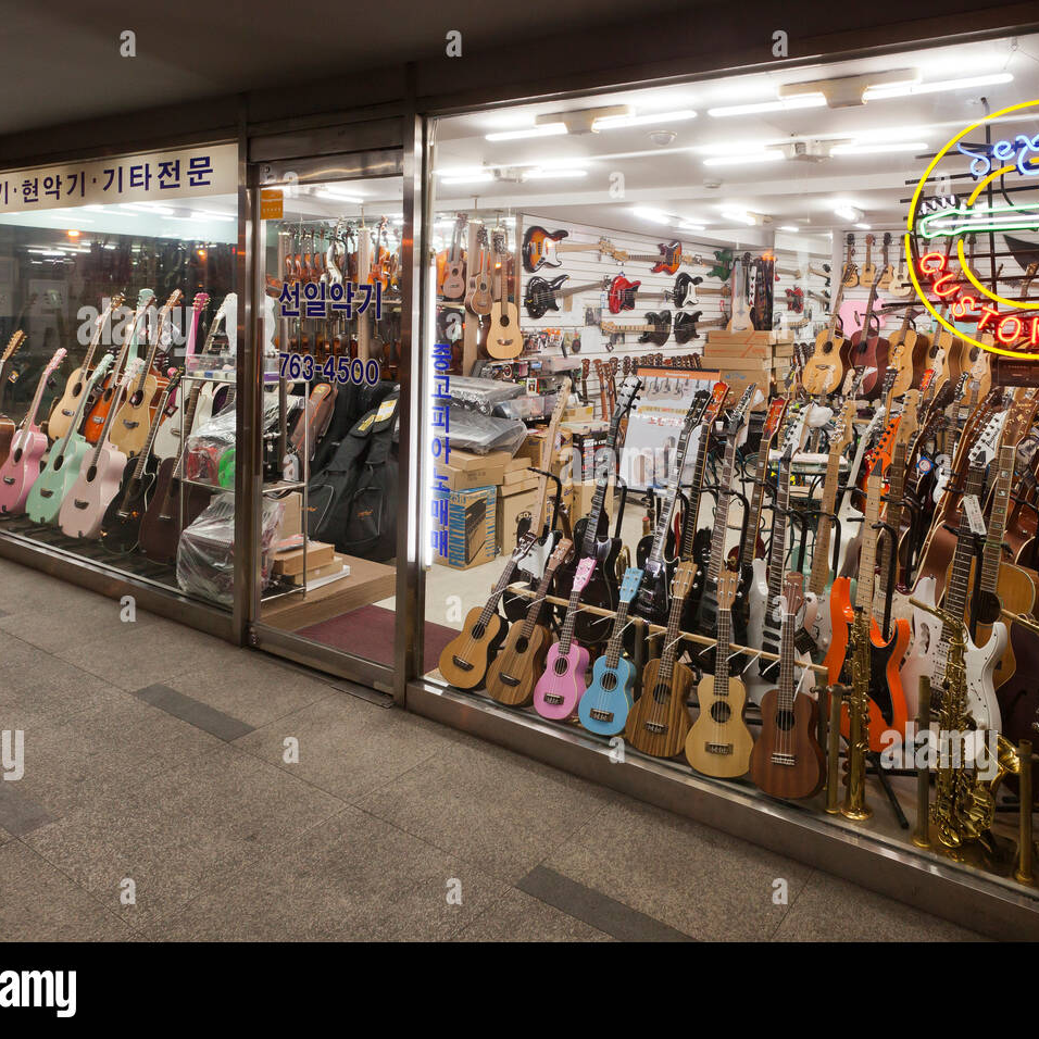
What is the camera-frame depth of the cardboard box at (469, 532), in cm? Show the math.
Opposite edges: (465, 489), (465, 569)
Real size across the view ≈ 33.6 cm
Size in pixels = 569 - 489 = 80 px
Focal length ≈ 860 px
Depth = focal length × real size / size in pixels = 860 × 33.6 / 80 = 361.2 cm
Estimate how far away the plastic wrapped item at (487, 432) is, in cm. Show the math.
Opposite edges: (449, 416), (526, 434)
Real size across the view ≈ 32.8 cm
Size in pixels = √((526 - 449)² + (434 - 416)²) = 79 px
Depth = focal length × real size / size in pixels = 860 × 32.8 / 79 = 357.1 cm
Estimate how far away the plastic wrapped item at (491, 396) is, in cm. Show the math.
Opposite edges: (448, 380), (525, 392)
Real size across the view ≈ 31.5 cm
Size in pixels = √((525 - 448)² + (392 - 380)²) = 78 px
Depth = focal length × real size / size in pixels = 860 × 31.5 / 78 = 347.3 cm
